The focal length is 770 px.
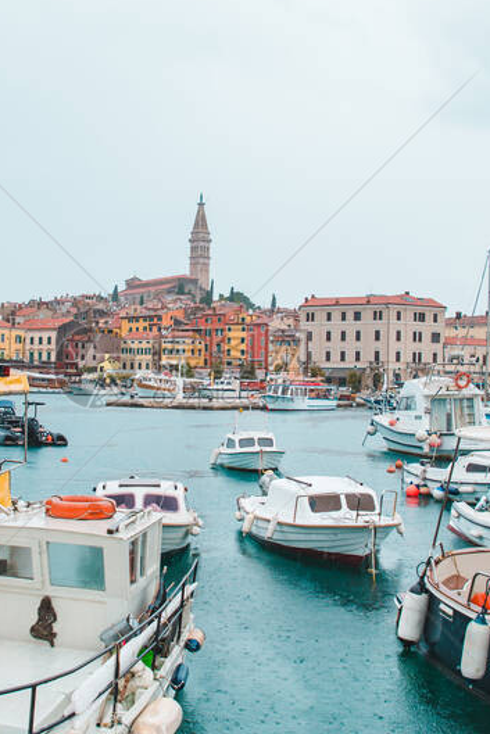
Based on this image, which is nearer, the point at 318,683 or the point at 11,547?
the point at 11,547

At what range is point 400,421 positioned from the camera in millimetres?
52753

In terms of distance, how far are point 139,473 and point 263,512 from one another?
757 inches

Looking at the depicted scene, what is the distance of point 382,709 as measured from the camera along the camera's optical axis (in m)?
12.6

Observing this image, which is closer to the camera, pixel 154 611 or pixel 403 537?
pixel 154 611

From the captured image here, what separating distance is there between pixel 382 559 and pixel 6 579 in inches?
582

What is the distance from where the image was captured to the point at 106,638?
9030 millimetres

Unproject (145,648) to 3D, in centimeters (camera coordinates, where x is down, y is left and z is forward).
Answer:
(357, 127, 960)

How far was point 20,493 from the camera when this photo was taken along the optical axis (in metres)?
33.1

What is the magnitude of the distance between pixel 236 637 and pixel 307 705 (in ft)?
10.9

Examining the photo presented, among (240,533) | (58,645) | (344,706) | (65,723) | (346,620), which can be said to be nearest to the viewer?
(65,723)

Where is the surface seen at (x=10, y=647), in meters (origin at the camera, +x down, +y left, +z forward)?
(3.45, 2.87, 9.19)

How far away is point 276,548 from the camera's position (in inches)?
879

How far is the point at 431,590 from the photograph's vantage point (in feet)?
45.3

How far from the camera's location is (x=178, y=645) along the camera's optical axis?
1121 cm

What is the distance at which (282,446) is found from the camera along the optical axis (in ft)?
192

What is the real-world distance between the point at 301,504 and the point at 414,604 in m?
7.49

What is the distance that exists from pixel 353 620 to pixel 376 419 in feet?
134

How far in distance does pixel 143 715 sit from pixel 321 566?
528 inches

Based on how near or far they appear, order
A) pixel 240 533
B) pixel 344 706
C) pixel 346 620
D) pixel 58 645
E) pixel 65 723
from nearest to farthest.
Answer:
pixel 65 723 < pixel 58 645 < pixel 344 706 < pixel 346 620 < pixel 240 533

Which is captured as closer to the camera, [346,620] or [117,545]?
[117,545]

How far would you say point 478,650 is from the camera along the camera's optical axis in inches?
452

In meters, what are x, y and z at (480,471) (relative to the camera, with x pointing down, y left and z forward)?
(4.41, -9.70, 32.91)
